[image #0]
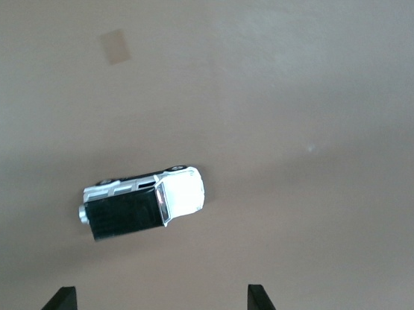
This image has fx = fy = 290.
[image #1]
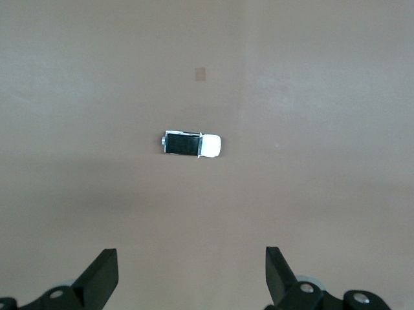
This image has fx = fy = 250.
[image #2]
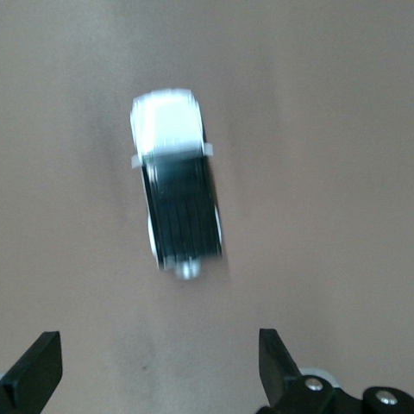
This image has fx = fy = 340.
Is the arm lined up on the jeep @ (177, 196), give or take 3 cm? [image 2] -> No.
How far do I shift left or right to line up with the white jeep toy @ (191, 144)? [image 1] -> I'd say 2.8 cm to the left.
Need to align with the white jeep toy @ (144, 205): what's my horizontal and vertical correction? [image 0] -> Shift it 2.7 cm to the left and 2.9 cm up.
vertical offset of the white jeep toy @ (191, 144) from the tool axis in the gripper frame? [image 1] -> A correction of 5.6 cm up.
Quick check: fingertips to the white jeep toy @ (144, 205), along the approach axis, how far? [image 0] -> 12.5 cm more.
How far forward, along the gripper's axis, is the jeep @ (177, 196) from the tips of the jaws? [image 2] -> 6.9 cm forward.
